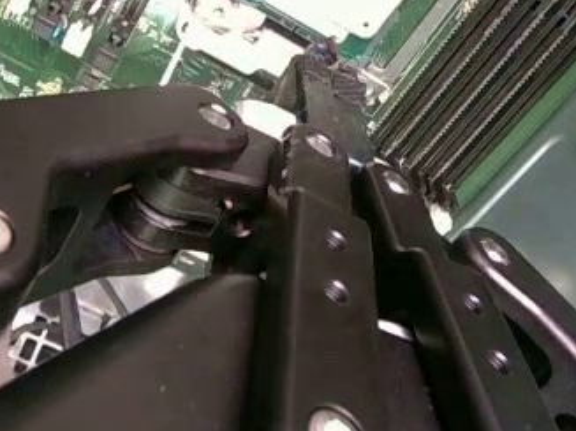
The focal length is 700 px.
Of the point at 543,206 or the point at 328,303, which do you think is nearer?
the point at 328,303

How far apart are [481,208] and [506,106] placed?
0.040 meters

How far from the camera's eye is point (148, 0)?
0.213m

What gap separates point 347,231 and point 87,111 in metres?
0.041

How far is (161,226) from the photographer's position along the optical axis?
0.368ft

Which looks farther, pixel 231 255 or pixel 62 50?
pixel 62 50

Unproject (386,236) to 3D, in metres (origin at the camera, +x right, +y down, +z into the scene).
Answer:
(0.016, 0.003, 0.115)

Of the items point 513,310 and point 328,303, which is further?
point 513,310

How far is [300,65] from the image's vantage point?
0.160 metres

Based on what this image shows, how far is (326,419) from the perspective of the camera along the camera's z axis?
0.069 metres

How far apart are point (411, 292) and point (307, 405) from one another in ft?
0.130

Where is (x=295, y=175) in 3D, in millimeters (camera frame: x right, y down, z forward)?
(1, -7, 113)

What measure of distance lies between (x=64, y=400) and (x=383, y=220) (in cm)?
6.7

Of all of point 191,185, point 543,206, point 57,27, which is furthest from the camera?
point 543,206

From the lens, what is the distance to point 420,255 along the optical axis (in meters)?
0.107

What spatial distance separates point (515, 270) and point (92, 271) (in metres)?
0.070

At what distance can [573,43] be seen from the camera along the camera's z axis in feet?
0.703

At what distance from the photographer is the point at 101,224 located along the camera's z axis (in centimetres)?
11.0

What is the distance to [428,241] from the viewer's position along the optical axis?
117mm

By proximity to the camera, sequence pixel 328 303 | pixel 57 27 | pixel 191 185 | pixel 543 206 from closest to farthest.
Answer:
1. pixel 328 303
2. pixel 191 185
3. pixel 57 27
4. pixel 543 206

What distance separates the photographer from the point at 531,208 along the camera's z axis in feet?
0.755

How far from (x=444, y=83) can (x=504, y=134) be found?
0.093ft

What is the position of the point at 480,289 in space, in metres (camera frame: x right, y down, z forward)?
(0.028, 0.011, 0.105)
